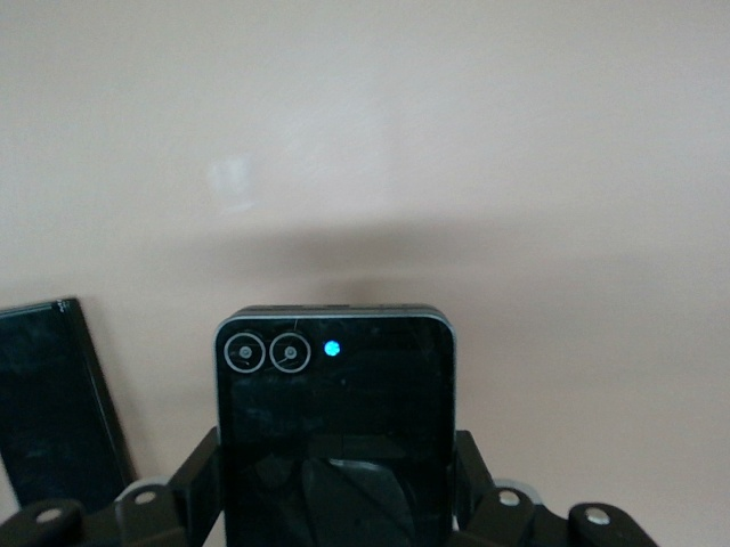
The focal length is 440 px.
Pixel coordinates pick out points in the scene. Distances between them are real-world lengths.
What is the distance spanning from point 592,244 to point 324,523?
224 mm

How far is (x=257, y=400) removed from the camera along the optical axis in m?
0.128

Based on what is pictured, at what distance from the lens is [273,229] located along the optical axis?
0.262m

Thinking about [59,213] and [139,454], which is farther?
[139,454]

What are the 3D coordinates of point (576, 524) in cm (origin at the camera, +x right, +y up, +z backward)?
(4.7, -5.5, -9.8)

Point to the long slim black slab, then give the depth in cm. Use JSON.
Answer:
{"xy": [47, 398], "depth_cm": 27.1}

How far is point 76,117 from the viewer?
247mm

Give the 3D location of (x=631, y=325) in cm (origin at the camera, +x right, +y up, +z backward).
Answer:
(16.7, -3.0, -27.9)

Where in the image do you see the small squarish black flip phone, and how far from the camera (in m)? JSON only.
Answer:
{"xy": [335, 398], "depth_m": 0.128}

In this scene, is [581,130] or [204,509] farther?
[581,130]

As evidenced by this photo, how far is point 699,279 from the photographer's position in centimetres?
27.4

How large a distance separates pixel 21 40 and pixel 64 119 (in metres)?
0.043

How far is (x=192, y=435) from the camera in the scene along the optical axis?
28.9cm

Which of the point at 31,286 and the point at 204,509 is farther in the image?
the point at 31,286

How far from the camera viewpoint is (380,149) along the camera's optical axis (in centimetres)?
25.5

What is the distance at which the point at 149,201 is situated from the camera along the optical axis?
258 mm

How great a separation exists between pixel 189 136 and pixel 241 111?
33mm

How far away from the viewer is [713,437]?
296mm

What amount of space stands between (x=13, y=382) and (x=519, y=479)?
13.02 inches
